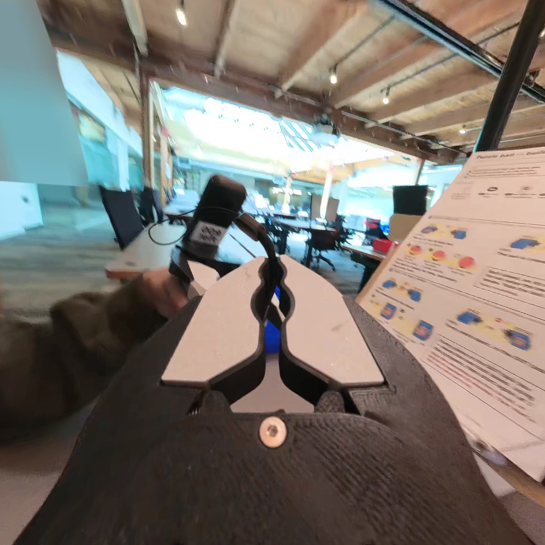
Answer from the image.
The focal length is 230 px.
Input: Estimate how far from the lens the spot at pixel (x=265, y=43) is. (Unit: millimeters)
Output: 3675
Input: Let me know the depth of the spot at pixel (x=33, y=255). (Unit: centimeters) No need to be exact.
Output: 290
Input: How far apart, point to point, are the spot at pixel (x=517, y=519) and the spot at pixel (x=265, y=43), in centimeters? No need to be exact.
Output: 526
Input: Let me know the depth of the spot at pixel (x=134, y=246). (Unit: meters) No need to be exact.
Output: 1.07
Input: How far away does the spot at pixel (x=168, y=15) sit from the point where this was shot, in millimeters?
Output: 3321
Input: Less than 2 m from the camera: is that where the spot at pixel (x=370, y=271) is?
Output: Nope
